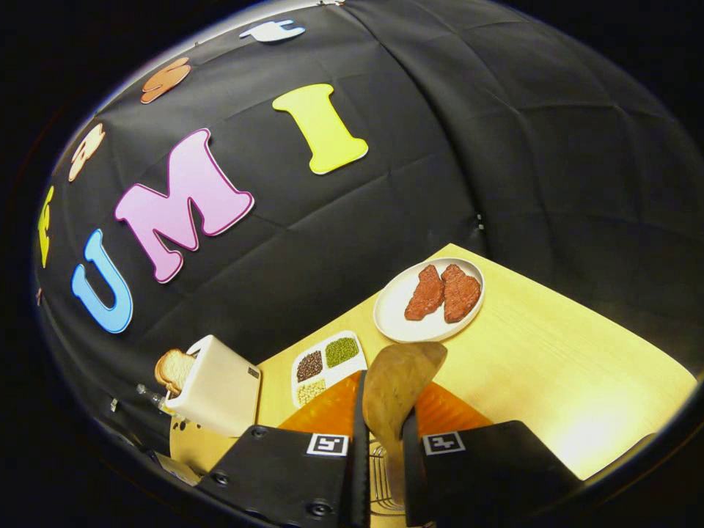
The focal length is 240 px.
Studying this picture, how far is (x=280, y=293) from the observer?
591 mm

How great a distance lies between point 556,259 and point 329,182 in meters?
0.757

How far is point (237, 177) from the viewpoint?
0.486 meters

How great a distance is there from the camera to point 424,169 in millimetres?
641

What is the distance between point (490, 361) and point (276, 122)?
0.712m

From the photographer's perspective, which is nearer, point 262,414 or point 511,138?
point 262,414

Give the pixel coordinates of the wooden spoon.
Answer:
(397,389)

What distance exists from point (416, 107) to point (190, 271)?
846mm

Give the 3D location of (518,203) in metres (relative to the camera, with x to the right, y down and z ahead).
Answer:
(0.507, -0.221, 0.575)

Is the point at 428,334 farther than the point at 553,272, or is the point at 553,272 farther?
the point at 553,272

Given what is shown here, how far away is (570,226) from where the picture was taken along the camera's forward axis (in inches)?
17.75

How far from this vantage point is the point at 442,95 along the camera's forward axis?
51.1cm

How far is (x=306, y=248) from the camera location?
0.588m

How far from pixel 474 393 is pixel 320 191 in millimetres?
566

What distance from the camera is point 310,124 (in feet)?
1.674

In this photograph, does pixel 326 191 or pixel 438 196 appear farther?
pixel 438 196

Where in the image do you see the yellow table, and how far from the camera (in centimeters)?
(556, 367), 16.1 centimeters

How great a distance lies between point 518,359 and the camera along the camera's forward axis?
206mm

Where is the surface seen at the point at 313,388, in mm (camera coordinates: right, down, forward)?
(-72, 235, 343)

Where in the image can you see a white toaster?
[215, 393]
